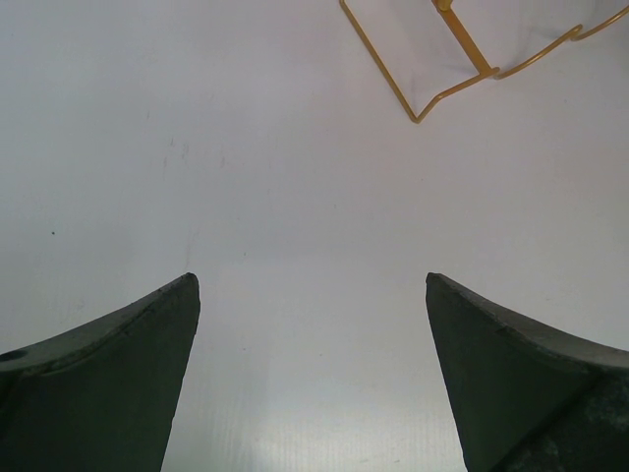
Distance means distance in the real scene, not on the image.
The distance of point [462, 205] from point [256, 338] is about 220 millimetres.
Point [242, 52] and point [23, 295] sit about 278 millimetres from each other.
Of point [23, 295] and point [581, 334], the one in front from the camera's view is point [23, 295].
